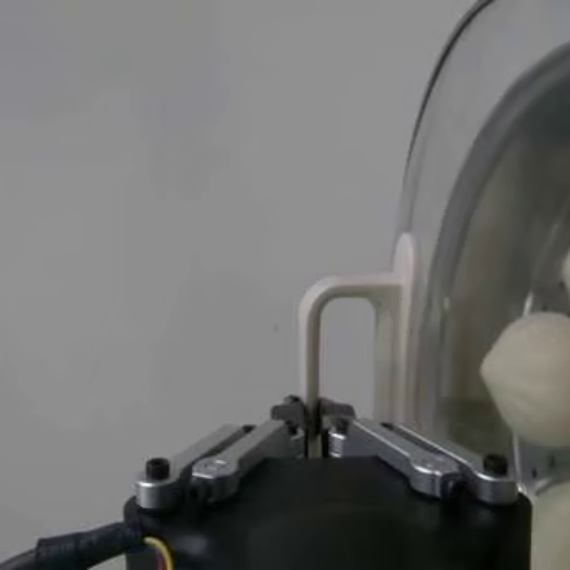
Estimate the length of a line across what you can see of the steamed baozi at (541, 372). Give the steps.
True size ~ 7.3 cm
Opposite edges: (541, 313), (541, 445)
Size in the image = 445 - 313 = 132 px
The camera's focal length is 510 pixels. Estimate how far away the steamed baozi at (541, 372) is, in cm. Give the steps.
Depth = focal length * true size / size in the image = 510 * 7.3 / 132 = 28.2 cm
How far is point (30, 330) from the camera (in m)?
0.598
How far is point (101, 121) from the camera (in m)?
0.551
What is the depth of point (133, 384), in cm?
59.8
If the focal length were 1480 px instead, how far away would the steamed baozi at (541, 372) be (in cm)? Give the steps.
Depth = focal length * true size / size in the image = 1480 * 7.3 / 132 = 81.8 cm
